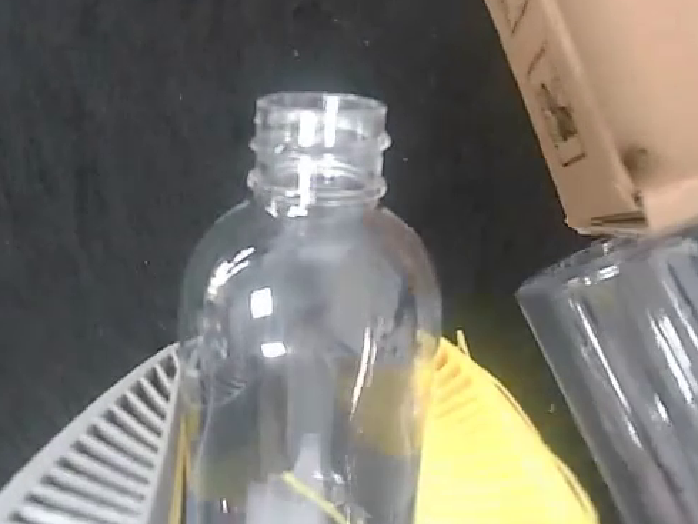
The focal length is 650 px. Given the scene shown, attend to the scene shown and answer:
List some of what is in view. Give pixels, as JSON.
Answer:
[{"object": "clear uncapped bottle", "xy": [309, 359]}]

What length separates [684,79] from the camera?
0.170 metres

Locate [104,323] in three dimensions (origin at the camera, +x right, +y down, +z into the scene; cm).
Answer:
(-7.1, 1.8, 18.4)

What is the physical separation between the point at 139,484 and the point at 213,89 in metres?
0.120

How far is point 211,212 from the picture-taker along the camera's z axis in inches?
7.08

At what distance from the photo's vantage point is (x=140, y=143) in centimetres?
18.2

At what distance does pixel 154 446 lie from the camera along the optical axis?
0.319ft

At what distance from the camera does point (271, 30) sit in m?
0.178

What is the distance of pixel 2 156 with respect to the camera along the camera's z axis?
18.8 centimetres

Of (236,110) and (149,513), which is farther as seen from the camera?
(236,110)

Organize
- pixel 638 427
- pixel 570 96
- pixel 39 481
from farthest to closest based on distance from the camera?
1. pixel 638 427
2. pixel 570 96
3. pixel 39 481

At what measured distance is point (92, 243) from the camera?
18.4 centimetres

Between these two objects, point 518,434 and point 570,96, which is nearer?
point 518,434

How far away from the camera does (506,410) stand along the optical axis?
4.10 inches

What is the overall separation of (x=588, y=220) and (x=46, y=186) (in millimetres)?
147

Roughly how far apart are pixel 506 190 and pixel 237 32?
0.085 metres

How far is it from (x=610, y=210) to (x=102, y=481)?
103 millimetres

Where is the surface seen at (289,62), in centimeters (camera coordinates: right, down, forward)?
(-1.6, -5.5, 17.7)
